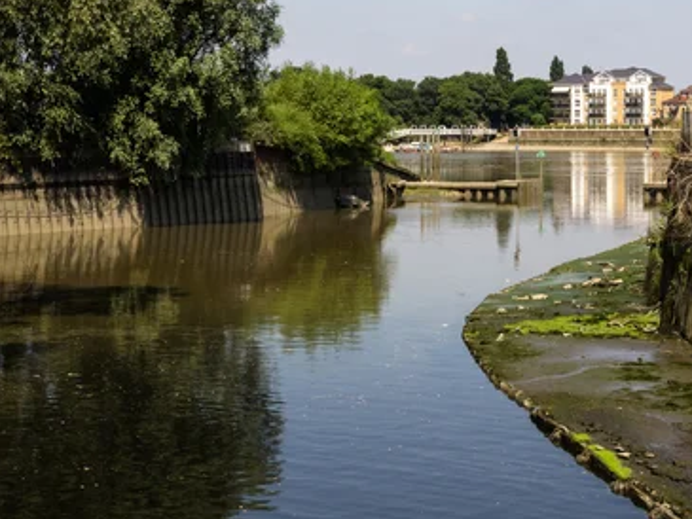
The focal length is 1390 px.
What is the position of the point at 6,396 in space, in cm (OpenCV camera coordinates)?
(-710, 288, 2911)

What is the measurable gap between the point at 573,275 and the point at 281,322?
1348 cm

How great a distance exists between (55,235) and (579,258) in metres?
27.4

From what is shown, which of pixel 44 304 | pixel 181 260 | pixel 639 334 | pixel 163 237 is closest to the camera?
pixel 639 334

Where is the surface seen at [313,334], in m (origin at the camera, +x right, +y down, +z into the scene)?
(-0.89, 2.07, 38.44)

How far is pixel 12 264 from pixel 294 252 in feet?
43.6

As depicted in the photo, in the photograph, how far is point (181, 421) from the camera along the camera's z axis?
2690 centimetres

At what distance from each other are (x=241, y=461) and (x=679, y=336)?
14466 millimetres

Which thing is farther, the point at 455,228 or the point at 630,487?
the point at 455,228

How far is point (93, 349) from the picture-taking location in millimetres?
35418

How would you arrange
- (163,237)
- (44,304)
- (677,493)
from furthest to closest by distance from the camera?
(163,237) > (44,304) > (677,493)

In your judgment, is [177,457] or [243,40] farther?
[243,40]

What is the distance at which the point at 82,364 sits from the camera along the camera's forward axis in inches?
1305

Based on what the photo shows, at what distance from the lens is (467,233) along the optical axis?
245 feet

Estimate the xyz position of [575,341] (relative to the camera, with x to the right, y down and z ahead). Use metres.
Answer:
(5.57, 2.00, 33.77)

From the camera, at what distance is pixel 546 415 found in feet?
85.2

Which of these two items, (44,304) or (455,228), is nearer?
(44,304)

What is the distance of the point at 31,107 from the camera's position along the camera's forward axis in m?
67.4

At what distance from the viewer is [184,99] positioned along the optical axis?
2708 inches

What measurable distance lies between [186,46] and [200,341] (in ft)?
122

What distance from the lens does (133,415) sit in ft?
89.6

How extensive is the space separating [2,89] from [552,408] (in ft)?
67.6

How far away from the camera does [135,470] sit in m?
23.1
